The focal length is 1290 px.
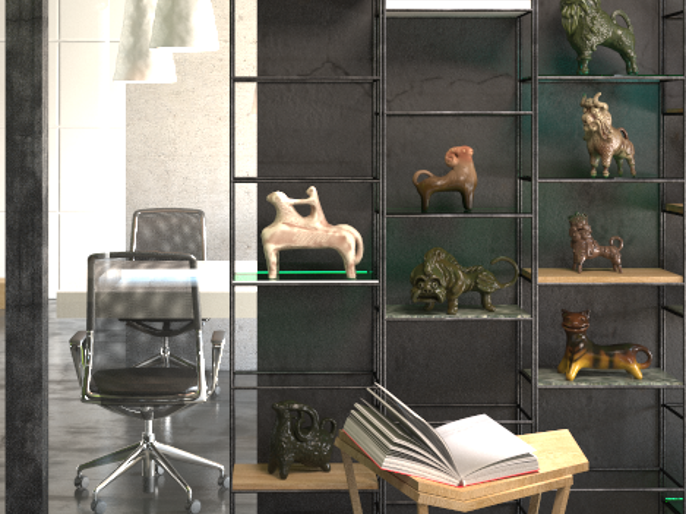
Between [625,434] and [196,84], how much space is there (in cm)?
193

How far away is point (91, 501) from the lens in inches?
182

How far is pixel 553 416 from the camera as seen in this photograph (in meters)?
4.61

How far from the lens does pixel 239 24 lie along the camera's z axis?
14.7 feet

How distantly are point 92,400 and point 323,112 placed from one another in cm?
130

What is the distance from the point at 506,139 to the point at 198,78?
3.60 ft

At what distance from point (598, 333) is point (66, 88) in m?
2.04

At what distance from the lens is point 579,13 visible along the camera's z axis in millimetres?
4257

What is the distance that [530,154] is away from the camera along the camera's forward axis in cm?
451

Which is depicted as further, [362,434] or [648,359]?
[648,359]

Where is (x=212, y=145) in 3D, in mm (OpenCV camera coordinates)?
(-457, -390, 4515)

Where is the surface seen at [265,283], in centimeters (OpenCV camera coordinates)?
(-25, 8, 424)

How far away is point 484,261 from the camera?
454cm

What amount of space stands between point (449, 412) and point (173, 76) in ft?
4.97

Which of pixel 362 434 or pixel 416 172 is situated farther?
pixel 416 172

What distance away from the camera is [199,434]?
4.62m

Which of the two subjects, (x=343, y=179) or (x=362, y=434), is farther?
(x=343, y=179)

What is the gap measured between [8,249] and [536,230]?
71.7 inches

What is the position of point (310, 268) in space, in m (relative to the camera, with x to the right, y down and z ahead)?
(-0.11, 0.04, 4.51)

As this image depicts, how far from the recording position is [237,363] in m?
4.60

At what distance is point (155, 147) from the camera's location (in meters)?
4.51
